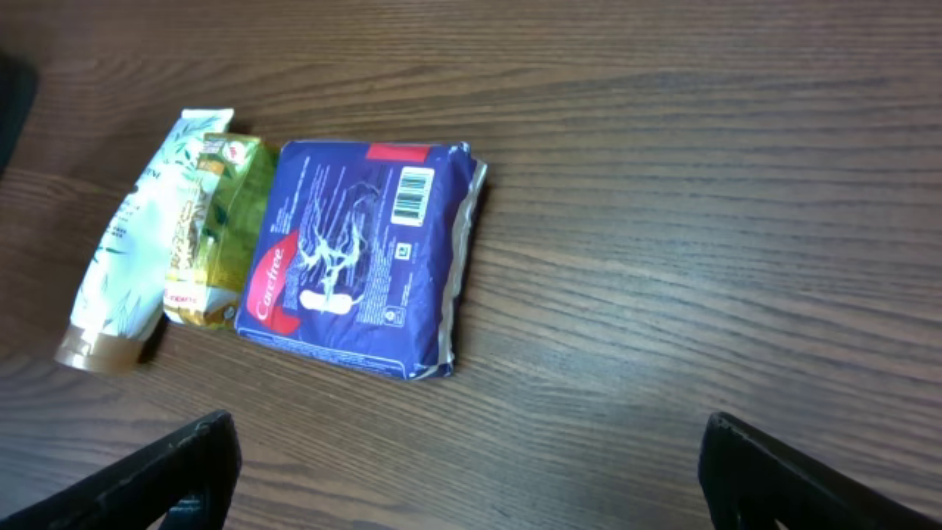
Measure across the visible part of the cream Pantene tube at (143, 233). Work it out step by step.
True size ≈ 21.3 cm
Edge pixels: (95, 370), (188, 109)
Size in the image = √((188 − 95)² + (370 − 109)²) = 277 px
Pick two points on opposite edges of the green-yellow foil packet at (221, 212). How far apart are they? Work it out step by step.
True size ≈ 12.8 cm
Edge pixels: (192, 324), (242, 136)
Size in the image = √((242 − 192)² + (324 − 136)²) = 195 px
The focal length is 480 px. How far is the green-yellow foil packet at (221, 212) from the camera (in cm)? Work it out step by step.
Distance from the camera = focal length × true size ÷ size in the image = 480 × 12.8 ÷ 195 = 31.5 cm
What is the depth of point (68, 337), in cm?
30.6
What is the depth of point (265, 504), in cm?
30.9
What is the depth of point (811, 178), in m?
0.247
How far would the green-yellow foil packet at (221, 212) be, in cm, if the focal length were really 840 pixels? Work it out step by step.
Distance from the camera = focal length × true size ÷ size in the image = 840 × 12.8 ÷ 195 = 55.1 cm
